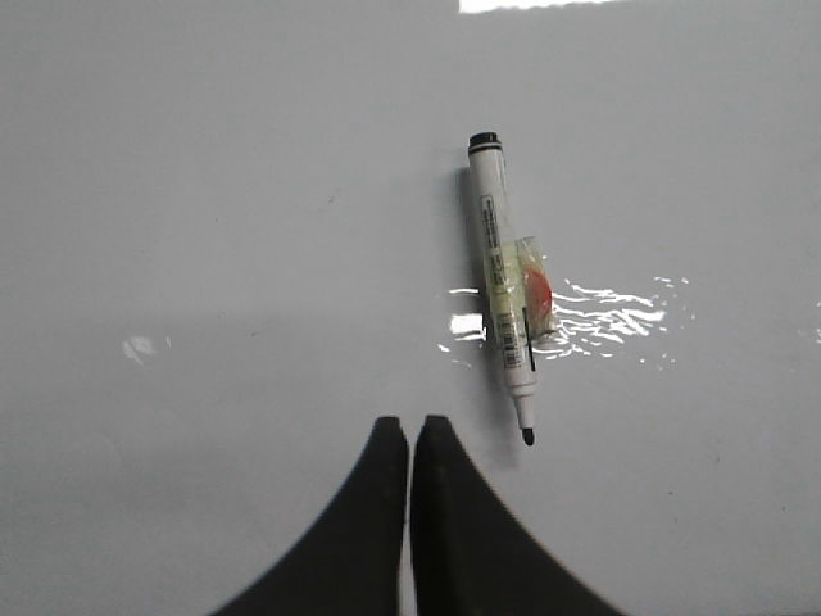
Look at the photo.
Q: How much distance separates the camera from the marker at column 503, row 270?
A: 27.4 centimetres, roughly.
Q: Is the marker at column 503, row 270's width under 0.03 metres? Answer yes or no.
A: Yes
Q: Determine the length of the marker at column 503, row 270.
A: Somewhere around 13.6 centimetres.
